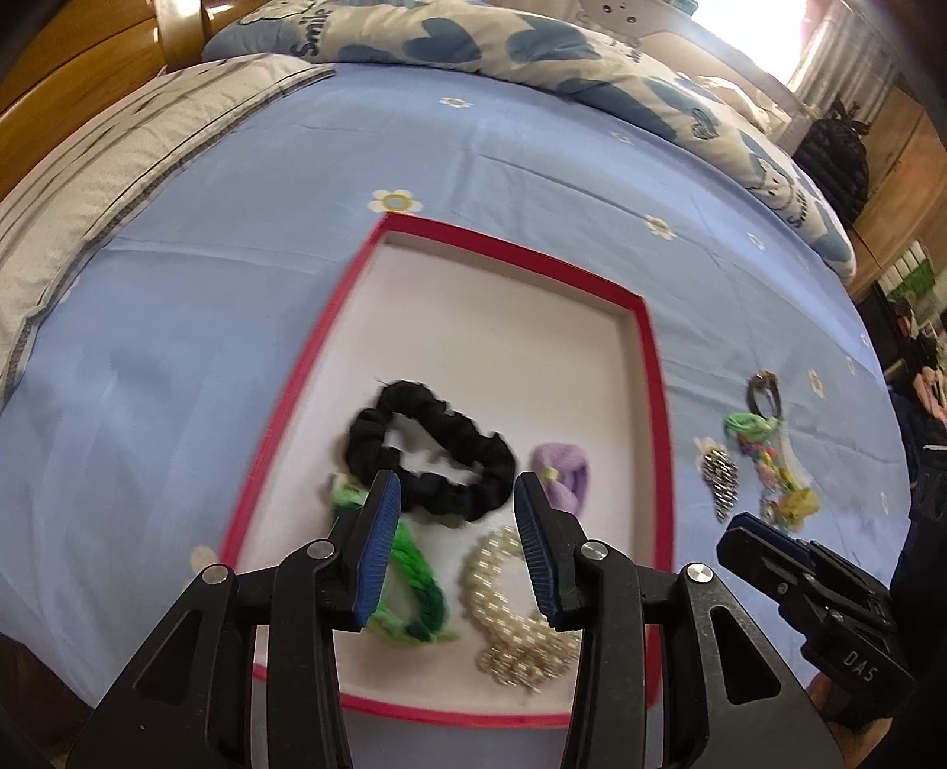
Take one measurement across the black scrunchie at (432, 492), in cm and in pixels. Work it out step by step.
Real size ≈ 8.2 cm
Edges: (359, 412), (500, 506)
Size in the image = √((500 − 359)² + (506 − 412)²) = 169 px
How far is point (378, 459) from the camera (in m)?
0.161
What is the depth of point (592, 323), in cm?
26.2
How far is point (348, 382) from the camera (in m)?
0.197
